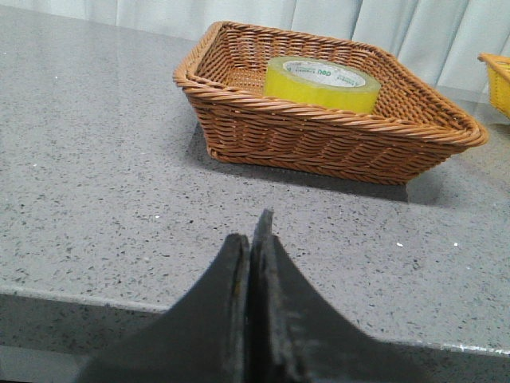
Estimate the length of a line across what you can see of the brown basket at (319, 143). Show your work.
Physical size ≈ 23.4 cm
Edge pixels: (177, 84), (484, 127)
Size in the image = √((484 − 177)² + (127 − 84)²) = 310 px
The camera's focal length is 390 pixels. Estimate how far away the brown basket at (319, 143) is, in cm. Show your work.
Distance from the camera = focal length × physical size ÷ size in the image = 390 × 23.4 ÷ 310 = 29.4 cm
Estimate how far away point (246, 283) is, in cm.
10.1
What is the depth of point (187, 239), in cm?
22.8
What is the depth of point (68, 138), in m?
0.31
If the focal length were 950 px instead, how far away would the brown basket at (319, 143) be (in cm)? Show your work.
Distance from the camera = focal length × physical size ÷ size in the image = 950 × 23.4 ÷ 310 = 71.7 cm
